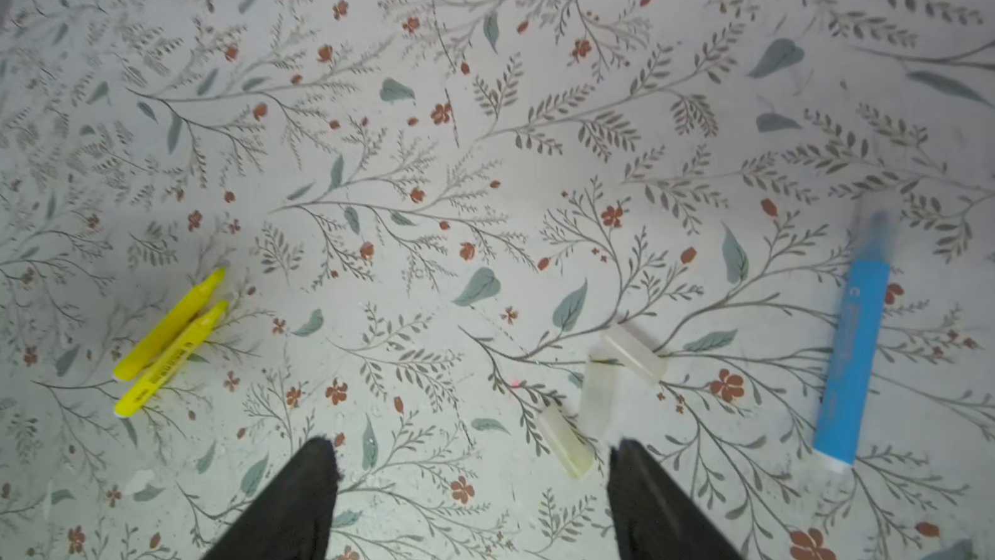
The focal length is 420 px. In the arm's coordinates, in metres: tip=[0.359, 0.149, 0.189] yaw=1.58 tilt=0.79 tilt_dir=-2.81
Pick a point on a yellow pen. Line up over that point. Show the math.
Yellow pen: at (153, 345)
Spot straight below the gripper: (562, 398)
Offset right in the picture ≈ -0.325 m
Offset up in the picture ≈ 0.028 m
Picture right, in the arm's axes = (cos(yaw), sin(yaw)) = (cos(1.58), sin(1.58)) = (-0.009, 1.000)
Picture up, in the arm's axes = (-sin(yaw), cos(yaw)) = (-1.000, -0.009)
Move = offset right × picture right + offset up × picture up = -0.325 × (-0.009, 1.000) + 0.028 × (-1.000, -0.009) = (-0.025, -0.325) m
Goal = tip + move = (0.359, 0.149) + (-0.025, -0.325) = (0.334, -0.176) m
Length of the move = √((-0.025)² + (-0.325)²) = 0.326 m
Lined up already (within 0.02 m)? 0.326 ≥ 0.02, so no
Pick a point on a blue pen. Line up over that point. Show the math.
Blue pen: at (836, 442)
Spot straight below the gripper: (562, 398)
Offset right in the picture ≈ 0.132 m
Offset up in the picture ≈ -0.014 m
Picture right, in the arm's axes = (cos(yaw), sin(yaw)) = (cos(1.58), sin(1.58)) = (-0.009, 1.000)
Picture up, in the arm's axes = (-sin(yaw), cos(yaw)) = (-1.000, -0.009)
Move = offset right × picture right + offset up × picture up = 0.132 × (-0.009, 1.000) + (-0.014) × (-1.000, -0.009) = (0.013, 0.132) m
Goal = tip + move = (0.359, 0.149) + (0.013, 0.132) = (0.372, 0.281) m
Length of the move = √(0.013² + 0.132²) = 0.133 m
Lined up already (within 0.02 m)? 0.133 ≥ 0.02, so no
